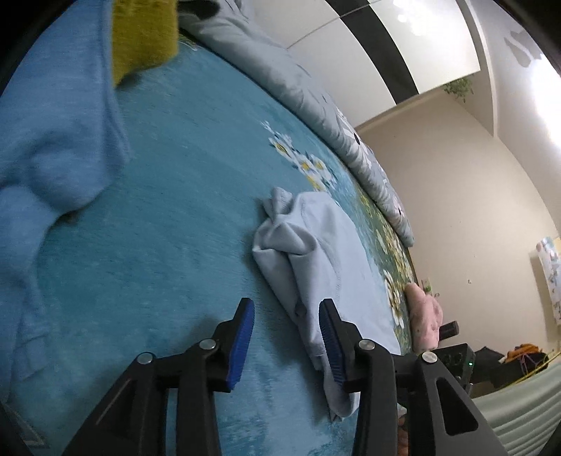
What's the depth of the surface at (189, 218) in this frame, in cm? about 14.5 centimeters
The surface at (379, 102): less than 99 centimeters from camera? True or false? false
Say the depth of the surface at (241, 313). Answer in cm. about 10.8 centimeters
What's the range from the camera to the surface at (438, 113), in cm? about 220.0 centimeters
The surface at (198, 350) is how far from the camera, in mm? about 76 millimeters
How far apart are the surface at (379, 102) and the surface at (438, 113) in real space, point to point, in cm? about 176.6 centimeters
